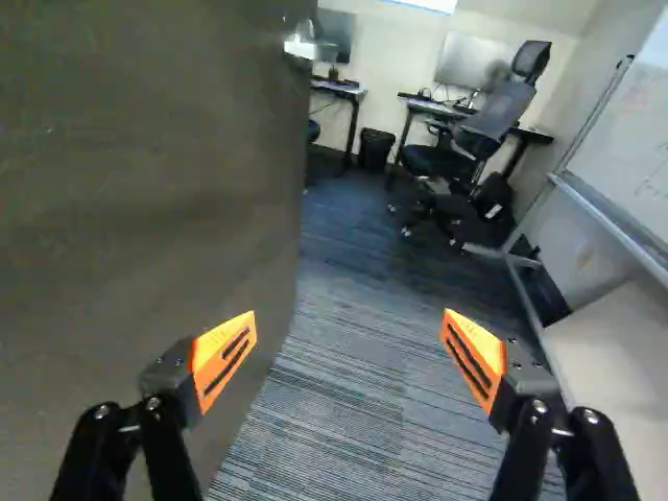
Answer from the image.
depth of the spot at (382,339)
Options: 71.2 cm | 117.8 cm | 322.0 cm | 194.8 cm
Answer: 117.8 cm
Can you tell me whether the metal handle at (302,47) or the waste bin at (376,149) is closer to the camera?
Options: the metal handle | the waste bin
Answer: the metal handle
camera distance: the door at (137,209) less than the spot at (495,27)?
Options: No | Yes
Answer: Yes
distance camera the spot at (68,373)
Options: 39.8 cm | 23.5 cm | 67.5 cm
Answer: 23.5 cm
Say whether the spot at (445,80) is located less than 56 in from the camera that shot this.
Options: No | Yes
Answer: No
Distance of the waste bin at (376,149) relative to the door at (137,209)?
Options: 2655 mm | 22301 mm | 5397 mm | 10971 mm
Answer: 2655 mm
